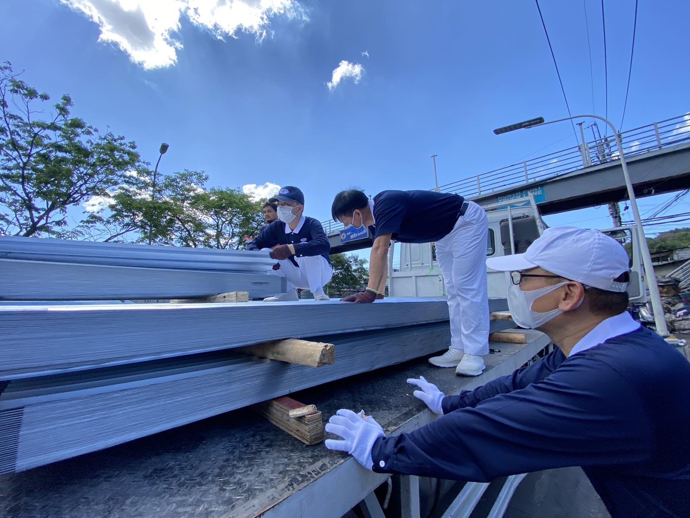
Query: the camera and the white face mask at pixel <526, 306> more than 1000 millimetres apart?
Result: no
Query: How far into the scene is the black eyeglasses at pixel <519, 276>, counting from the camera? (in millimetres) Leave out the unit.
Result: 761
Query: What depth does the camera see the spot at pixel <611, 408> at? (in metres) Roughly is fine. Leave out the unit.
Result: 0.53
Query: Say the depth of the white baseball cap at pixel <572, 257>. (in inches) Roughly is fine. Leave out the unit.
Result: 26
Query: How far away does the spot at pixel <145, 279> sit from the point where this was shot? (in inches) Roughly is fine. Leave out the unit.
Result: 42
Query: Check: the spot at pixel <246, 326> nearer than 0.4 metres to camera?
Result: no
